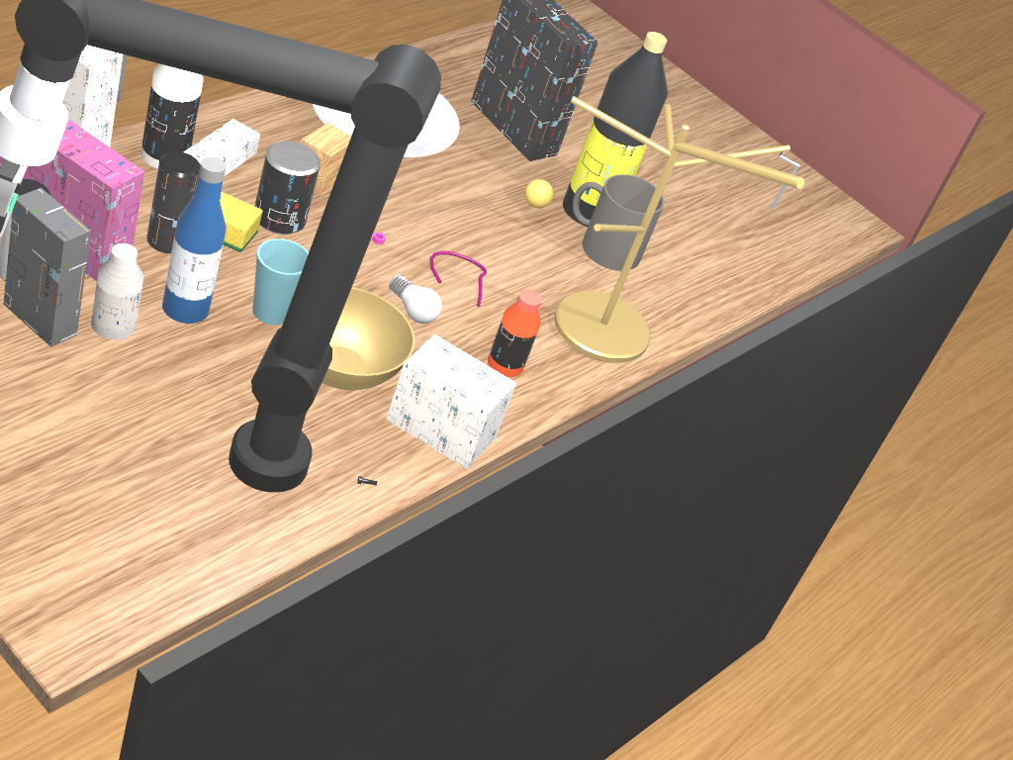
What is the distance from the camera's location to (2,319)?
2039 millimetres

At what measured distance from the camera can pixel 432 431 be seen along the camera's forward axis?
6.775 feet

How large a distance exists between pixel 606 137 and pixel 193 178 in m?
0.62

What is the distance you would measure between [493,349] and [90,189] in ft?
1.81

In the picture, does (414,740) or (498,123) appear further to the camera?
(498,123)

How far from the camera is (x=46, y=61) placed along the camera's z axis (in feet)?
5.43

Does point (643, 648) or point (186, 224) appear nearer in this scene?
point (186, 224)

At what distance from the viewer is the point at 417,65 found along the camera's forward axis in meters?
1.62

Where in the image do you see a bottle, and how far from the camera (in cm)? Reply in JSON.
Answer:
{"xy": [170, 113], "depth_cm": 226.9}

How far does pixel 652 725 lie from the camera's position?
10.055ft

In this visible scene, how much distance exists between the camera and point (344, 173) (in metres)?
1.68

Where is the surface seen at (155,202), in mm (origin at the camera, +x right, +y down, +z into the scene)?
(-453, -229, 2161)

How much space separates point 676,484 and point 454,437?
343 millimetres

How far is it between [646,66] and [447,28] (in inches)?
93.88

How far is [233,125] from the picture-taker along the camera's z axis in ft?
7.85

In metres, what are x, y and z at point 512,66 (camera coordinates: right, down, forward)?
(0.010, -0.481, 2.569)

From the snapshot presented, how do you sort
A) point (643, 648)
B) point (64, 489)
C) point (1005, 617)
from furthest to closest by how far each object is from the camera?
point (1005, 617) > point (643, 648) > point (64, 489)

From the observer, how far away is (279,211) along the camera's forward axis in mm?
2270
